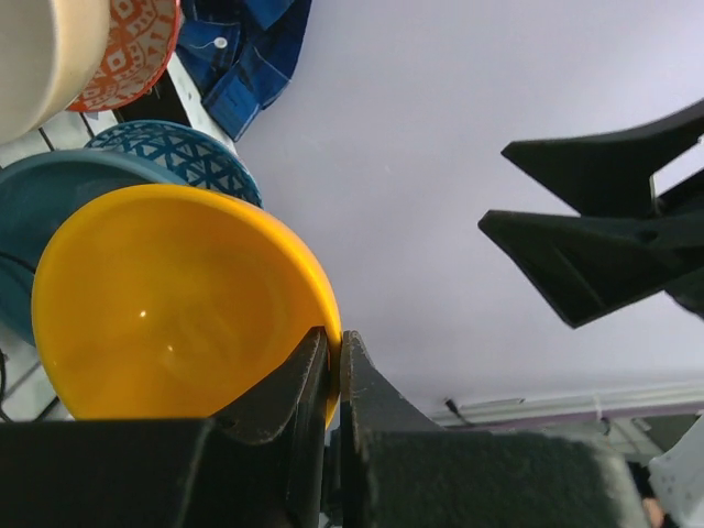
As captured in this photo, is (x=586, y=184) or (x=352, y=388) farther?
(x=586, y=184)

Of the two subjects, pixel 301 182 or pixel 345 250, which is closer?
pixel 301 182

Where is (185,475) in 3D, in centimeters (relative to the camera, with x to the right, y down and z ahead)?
(-1.2, 1.5, 3.0)

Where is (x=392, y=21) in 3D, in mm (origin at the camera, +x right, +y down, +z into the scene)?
(38, -280, 484)

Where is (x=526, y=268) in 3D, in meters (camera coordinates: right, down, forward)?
(0.094, 0.001, 0.241)

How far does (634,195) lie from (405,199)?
33.4 cm

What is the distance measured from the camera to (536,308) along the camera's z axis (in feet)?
2.128

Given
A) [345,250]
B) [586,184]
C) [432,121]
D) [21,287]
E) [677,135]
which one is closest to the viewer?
[21,287]

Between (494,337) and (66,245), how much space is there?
2.102ft

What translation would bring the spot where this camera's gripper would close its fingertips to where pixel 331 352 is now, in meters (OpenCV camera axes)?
(0.001, -0.001, -0.031)

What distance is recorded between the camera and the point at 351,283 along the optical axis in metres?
0.664

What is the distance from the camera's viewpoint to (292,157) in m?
0.573

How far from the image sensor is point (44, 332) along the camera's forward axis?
139 mm

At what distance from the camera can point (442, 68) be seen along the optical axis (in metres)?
0.503

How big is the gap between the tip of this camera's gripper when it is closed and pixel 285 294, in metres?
0.027

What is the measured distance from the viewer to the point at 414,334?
69.8cm

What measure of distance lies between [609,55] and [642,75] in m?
0.046

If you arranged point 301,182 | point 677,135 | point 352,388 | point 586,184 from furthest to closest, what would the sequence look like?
point 301,182 > point 586,184 > point 677,135 > point 352,388

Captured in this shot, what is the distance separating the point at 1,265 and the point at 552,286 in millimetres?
277

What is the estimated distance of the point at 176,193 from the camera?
124mm

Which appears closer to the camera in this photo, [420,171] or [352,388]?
[352,388]

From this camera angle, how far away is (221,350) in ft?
0.567

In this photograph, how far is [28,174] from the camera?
17.5cm

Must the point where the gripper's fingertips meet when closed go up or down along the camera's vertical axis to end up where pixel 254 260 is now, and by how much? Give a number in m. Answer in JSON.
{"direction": "up", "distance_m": 0.027}

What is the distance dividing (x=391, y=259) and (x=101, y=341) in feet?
1.648

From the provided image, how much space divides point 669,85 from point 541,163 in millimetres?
328

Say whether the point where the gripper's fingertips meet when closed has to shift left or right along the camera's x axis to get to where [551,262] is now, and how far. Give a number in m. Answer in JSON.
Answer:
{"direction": "right", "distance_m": 0.114}
